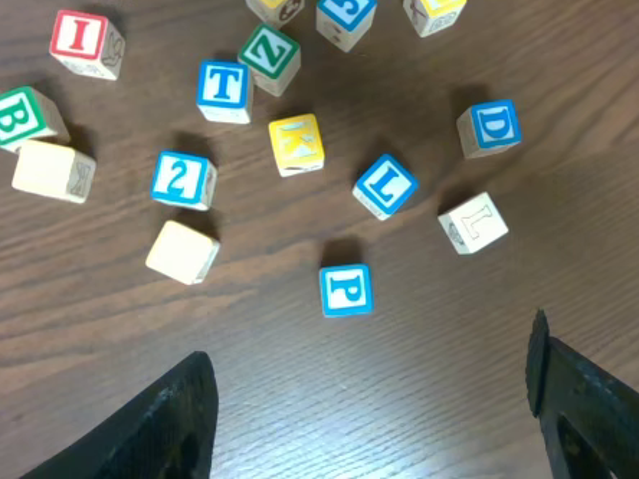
What is the distance between the camera and the block at pixel (184, 251)? -> around 0.280 m
What is the distance between the camera and the green-lettered cube at pixel (20, 114)? -> around 0.277 m
Determine, in the wrist camera frame, whether the TCP must shift up or down to point straight at the green-lettered cube at pixel (20, 114). -> up
Is the green-lettered cube at pixel (20, 114) located at the right of the gripper, in this picture? (yes/no) -> no
Which way must you shift to be aligned with the block at pixel (184, 251): left or right? -> left
